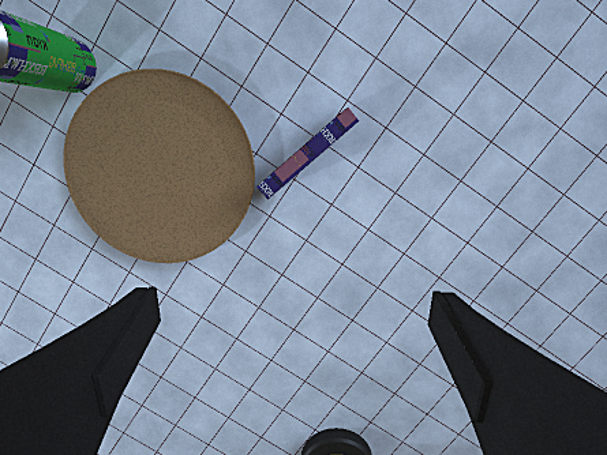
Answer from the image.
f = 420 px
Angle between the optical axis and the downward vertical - 13°
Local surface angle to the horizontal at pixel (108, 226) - 21°
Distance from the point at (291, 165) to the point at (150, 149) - 15.9 cm
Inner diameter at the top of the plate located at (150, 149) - 19.9 cm
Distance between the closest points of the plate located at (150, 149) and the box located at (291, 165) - 0.7 cm
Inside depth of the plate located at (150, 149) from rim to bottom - 1.2 cm
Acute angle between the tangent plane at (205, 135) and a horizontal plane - 0°
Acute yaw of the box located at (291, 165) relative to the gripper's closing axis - 41°
